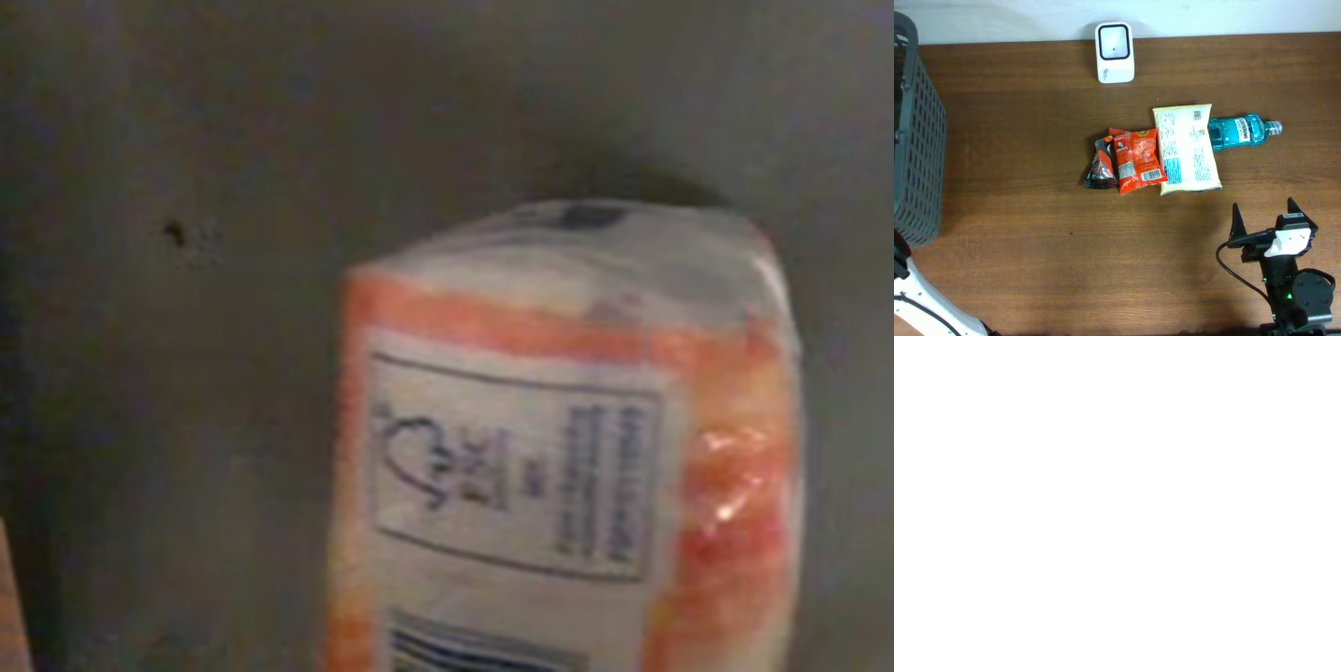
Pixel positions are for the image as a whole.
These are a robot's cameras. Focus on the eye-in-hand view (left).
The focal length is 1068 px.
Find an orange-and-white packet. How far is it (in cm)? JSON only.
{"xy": [554, 552], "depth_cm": 6.9}
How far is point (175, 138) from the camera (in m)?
0.116
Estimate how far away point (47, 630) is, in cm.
11.9
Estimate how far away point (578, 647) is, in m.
0.070
